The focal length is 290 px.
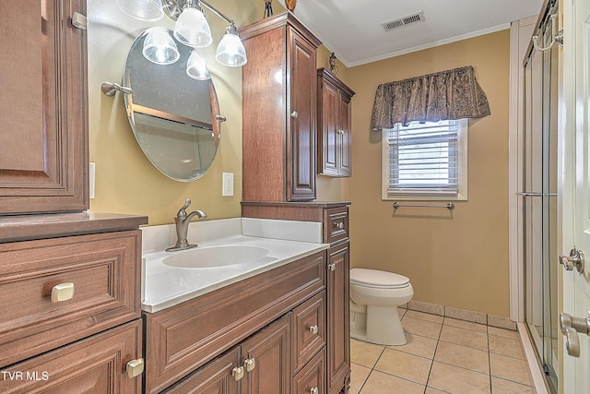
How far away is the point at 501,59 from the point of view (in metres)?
2.40

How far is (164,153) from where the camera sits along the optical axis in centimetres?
130

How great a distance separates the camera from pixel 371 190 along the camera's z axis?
2.95m

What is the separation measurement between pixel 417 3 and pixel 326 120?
1.05 meters

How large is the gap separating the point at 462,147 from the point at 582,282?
6.40ft

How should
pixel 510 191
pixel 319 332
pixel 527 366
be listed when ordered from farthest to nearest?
pixel 510 191 > pixel 527 366 > pixel 319 332

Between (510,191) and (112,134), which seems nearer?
(112,134)

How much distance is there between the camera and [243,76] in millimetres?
1721

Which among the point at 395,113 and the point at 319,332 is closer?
the point at 319,332

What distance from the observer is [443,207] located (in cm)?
260

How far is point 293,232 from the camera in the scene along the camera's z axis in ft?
4.94

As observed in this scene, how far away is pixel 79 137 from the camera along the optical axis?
70 cm

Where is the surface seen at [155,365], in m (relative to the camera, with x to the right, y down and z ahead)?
(-0.32, 0.38, 0.66)

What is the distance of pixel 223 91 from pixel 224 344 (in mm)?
1288

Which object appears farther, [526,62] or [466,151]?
[466,151]

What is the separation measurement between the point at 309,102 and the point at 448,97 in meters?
1.46

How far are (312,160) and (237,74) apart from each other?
2.26 feet

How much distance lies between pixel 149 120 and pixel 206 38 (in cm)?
43

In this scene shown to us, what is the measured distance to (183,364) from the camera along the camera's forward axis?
721 millimetres

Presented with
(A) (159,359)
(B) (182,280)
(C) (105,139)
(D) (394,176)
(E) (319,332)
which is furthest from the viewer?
(D) (394,176)

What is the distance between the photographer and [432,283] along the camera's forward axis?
268 centimetres

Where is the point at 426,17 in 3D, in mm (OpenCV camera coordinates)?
(1031, -1410, 2268)

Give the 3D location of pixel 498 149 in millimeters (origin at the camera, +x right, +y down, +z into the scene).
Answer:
(1699, -393, 2416)
